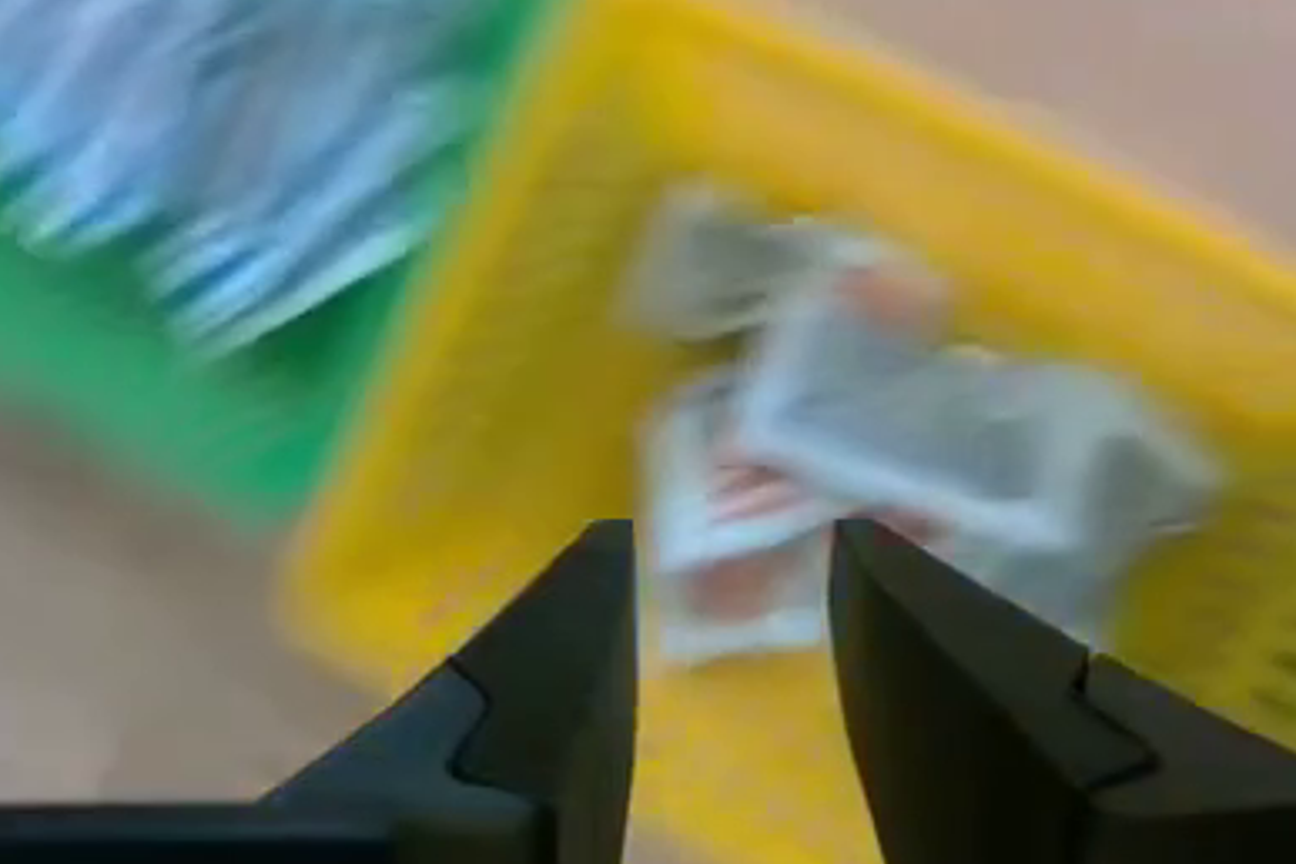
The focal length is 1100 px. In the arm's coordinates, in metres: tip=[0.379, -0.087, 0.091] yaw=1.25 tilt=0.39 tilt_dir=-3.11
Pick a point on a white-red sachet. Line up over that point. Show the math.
White-red sachet: at (728, 550)
Where the gripper would land: (786, 507)
Error right in the picture ≈ -0.011 m
Error up in the picture ≈ -0.008 m
Picture right, in the arm's axes = (cos(yaw), sin(yaw)) = (cos(1.25), sin(1.25)) = (0.315, 0.949)
Picture up, in the arm's axes = (-sin(yaw), cos(yaw)) = (-0.949, 0.315)
Move = error right * picture right + error up * picture up = -0.011 * (0.315, 0.949) + (-0.008) * (-0.949, 0.315) = (0.004, -0.013) m
Goal = tip + move = (0.379, -0.087) + (0.004, -0.013) = (0.383, -0.100) m
Distance to move = sqrt(0.004^2 + (-0.013)^2) = 0.014 m
Lined up to begin with (within 0.02 m)? 0.014 < 0.02, so yes
